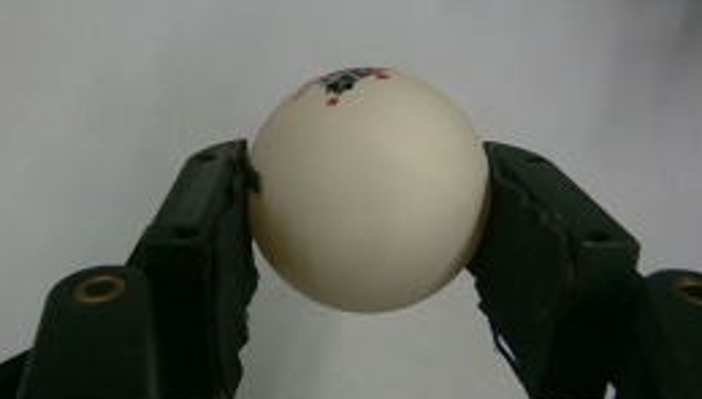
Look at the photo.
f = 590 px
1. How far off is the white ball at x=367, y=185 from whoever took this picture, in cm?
Close to 7 cm.
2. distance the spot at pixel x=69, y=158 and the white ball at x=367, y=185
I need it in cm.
Estimated: 18 cm.
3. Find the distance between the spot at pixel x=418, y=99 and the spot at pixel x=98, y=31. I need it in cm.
roughly 20 cm
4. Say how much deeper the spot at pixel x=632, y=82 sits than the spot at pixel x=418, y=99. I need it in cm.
My estimate is 16 cm.
